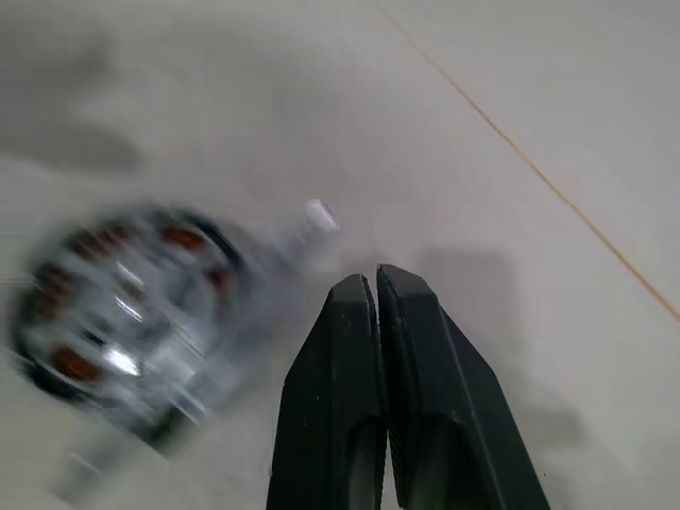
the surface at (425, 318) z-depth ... 0.072 metres
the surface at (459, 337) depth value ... 0.071 metres
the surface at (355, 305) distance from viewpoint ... 0.075 metres
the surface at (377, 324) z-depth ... 0.074 metres
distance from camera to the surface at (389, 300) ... 0.079 metres
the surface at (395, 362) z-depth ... 0.069 metres
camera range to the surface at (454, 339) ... 0.070 metres
